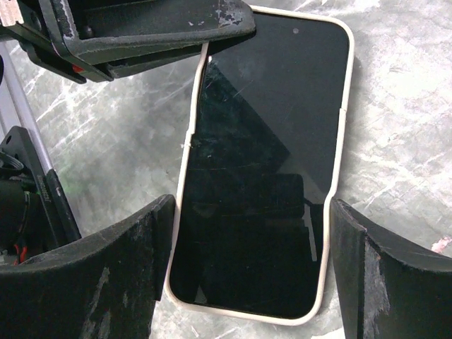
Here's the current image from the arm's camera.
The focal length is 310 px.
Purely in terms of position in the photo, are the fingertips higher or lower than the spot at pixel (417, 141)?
lower
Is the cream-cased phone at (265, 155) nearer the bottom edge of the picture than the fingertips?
no
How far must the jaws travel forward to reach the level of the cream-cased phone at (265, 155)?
0.7 in
